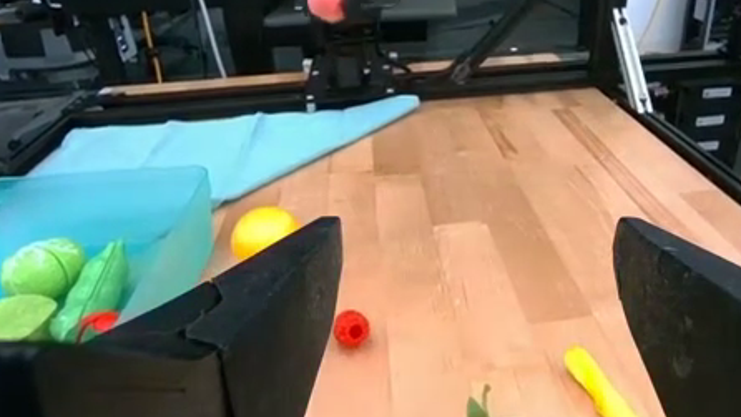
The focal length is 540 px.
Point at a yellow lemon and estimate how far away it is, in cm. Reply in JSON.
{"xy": [266, 225], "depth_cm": 40.9}
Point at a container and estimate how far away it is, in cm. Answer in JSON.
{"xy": [145, 208], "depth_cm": 45.1}
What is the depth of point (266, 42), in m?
1.03
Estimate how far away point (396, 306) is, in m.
0.39
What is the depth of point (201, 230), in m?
0.43
